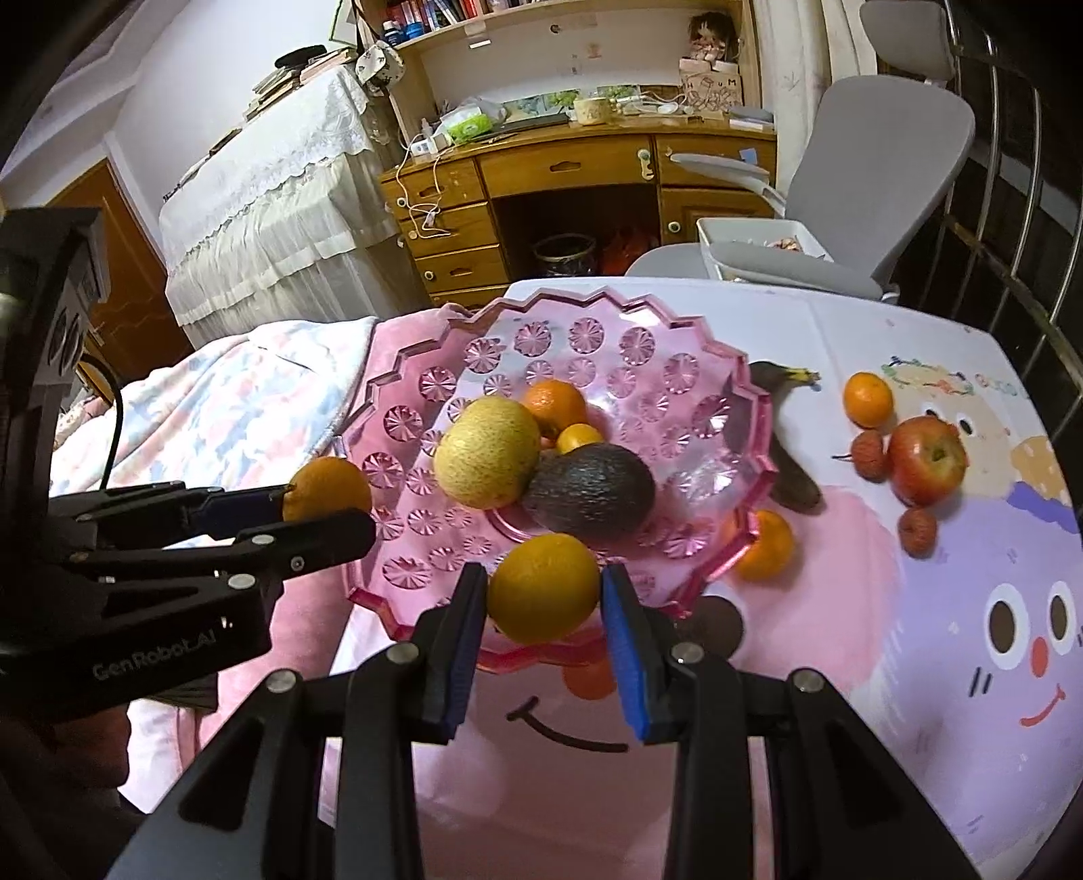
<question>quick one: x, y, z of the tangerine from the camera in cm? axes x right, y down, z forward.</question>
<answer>(0.8, -4.2, 27.8)</answer>
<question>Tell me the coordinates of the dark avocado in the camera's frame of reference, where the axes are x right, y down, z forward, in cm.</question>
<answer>(2.4, 1.5, 21.5)</answer>
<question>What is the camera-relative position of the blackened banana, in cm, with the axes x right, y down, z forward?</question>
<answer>(15.8, 0.1, 23.4)</answer>
